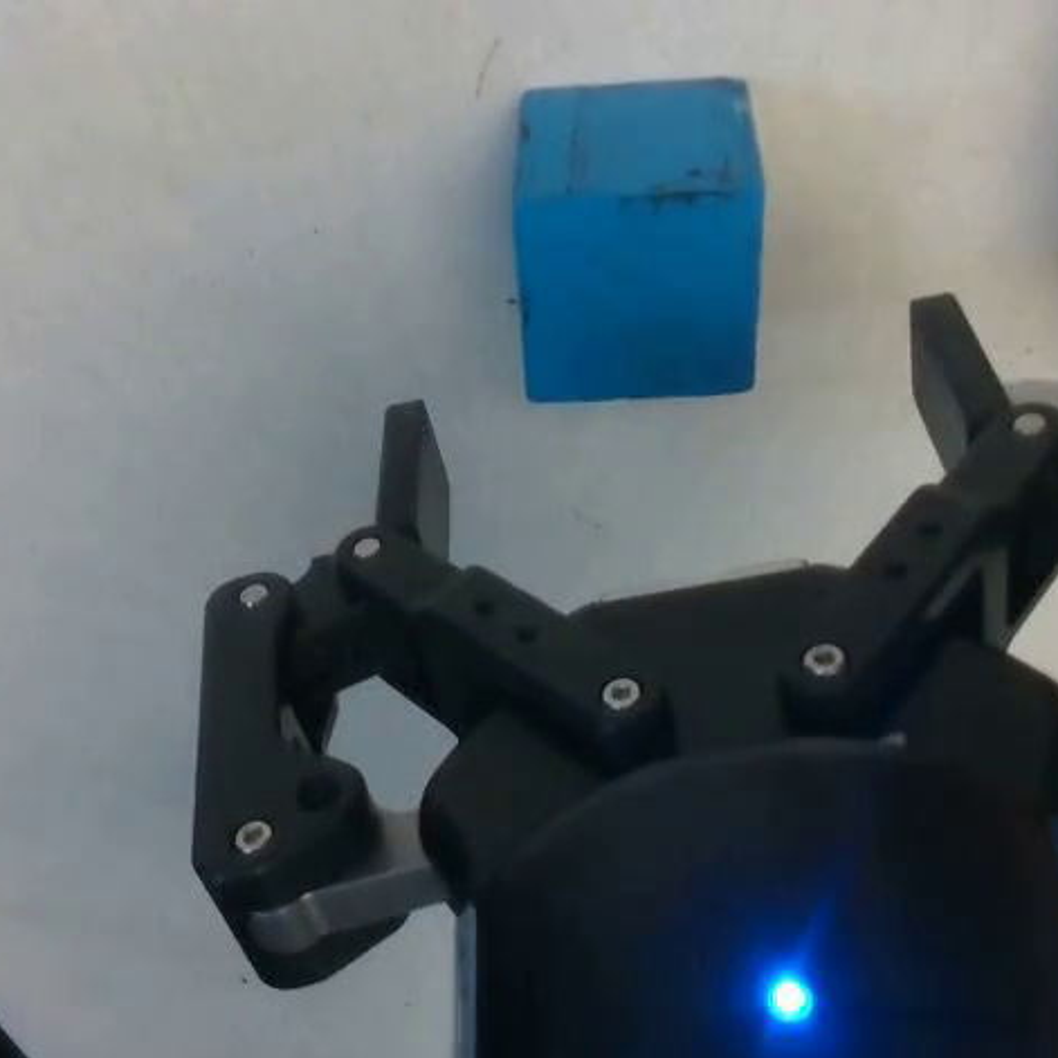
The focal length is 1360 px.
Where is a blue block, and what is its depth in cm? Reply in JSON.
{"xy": [639, 236], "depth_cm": 27.0}
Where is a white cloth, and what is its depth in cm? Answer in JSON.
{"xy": [97, 272], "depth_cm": 34.2}
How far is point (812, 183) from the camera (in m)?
0.314
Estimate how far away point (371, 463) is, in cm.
37.6
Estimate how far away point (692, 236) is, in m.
0.269
